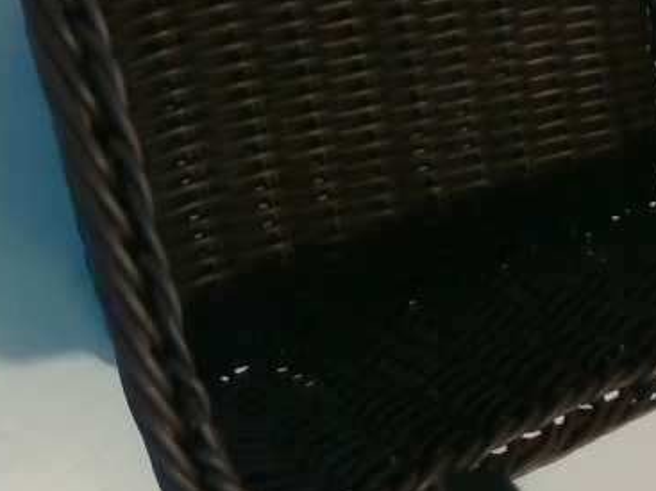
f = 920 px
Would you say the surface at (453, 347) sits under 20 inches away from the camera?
Yes
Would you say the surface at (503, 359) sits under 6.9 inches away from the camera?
No
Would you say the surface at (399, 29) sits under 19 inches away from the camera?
Yes
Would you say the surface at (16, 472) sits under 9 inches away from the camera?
No
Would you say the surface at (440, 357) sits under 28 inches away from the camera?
Yes
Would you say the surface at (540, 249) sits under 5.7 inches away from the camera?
No
